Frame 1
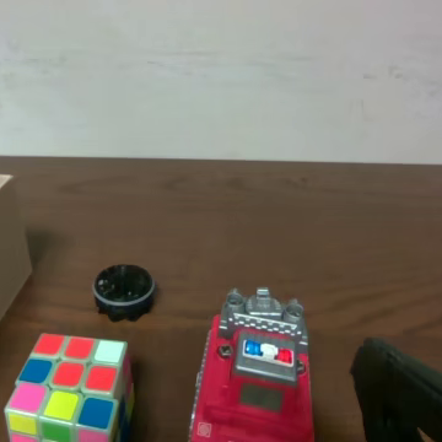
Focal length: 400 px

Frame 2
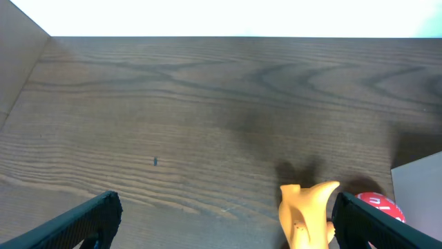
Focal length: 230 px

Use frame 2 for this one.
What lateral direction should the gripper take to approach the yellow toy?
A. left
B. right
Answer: B
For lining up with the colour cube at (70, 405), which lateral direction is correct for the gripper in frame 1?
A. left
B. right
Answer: A
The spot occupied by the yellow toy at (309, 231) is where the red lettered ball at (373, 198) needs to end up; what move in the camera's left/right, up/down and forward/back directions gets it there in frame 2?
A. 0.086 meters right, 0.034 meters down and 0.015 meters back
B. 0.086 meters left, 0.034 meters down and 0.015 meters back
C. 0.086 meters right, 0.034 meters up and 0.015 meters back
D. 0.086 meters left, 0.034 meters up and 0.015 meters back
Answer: B
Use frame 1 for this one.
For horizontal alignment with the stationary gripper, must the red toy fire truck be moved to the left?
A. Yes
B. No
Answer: A
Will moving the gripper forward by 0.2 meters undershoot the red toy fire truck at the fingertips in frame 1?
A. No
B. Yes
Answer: A
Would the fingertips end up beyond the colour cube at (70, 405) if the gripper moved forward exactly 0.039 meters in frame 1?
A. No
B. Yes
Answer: A
